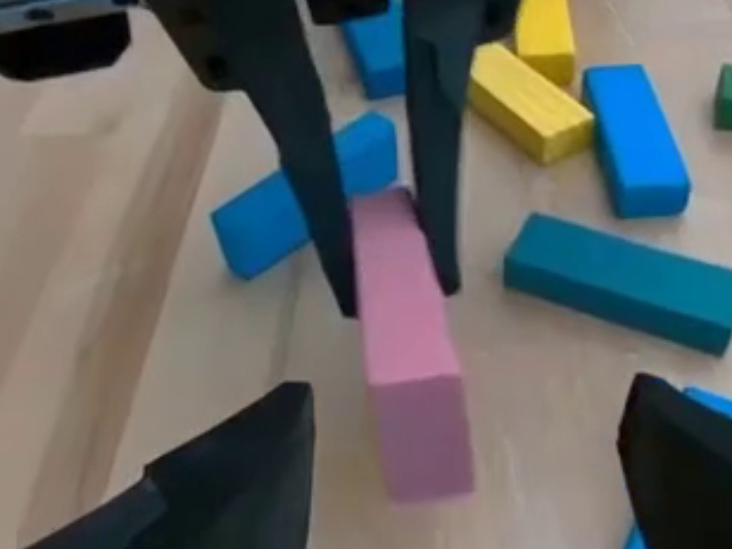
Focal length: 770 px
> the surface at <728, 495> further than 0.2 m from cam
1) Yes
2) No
2
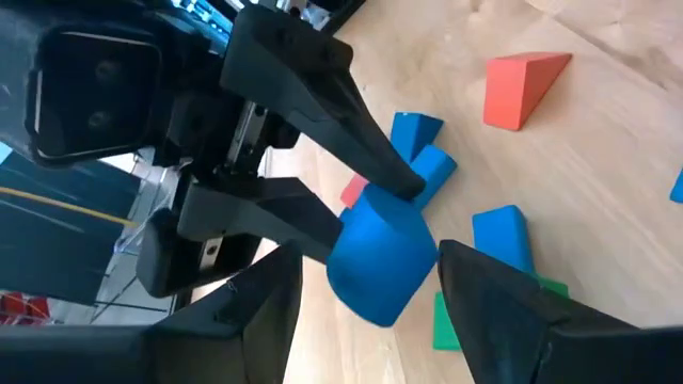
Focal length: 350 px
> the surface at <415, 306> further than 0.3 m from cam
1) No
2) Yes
1
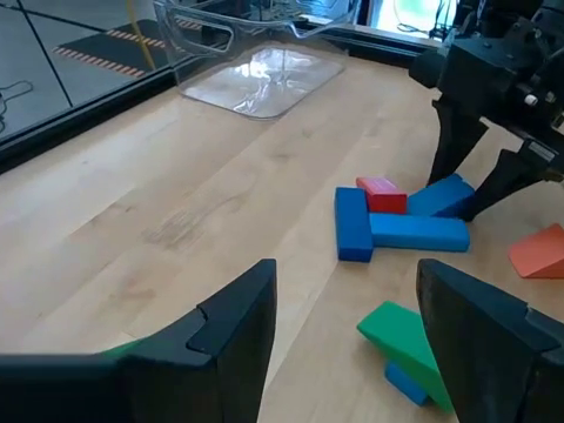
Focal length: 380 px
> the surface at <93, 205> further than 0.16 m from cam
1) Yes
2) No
1
